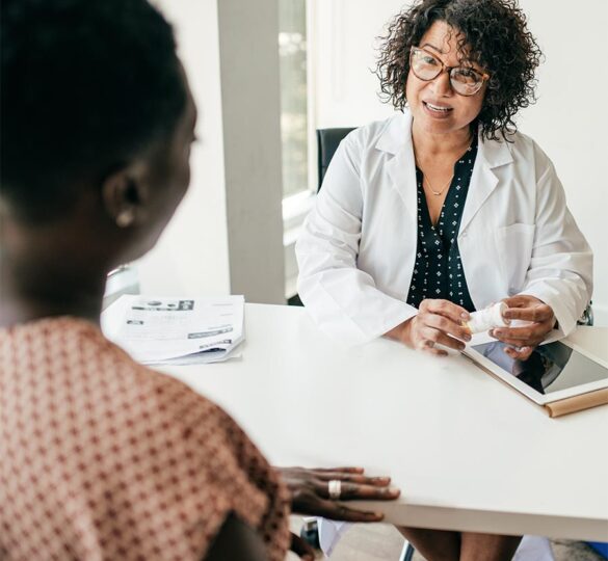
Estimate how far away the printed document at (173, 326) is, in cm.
146.7
